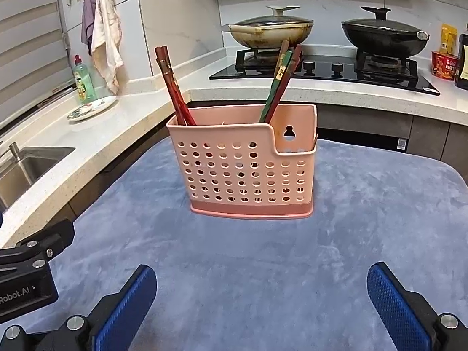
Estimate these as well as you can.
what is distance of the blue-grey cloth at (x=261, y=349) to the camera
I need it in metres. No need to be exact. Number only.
0.23
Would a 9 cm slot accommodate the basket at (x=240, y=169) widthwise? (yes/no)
No.
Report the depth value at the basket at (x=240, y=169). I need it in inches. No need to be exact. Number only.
13
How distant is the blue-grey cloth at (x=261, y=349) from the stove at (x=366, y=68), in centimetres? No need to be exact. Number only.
91
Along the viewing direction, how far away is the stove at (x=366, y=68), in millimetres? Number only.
803
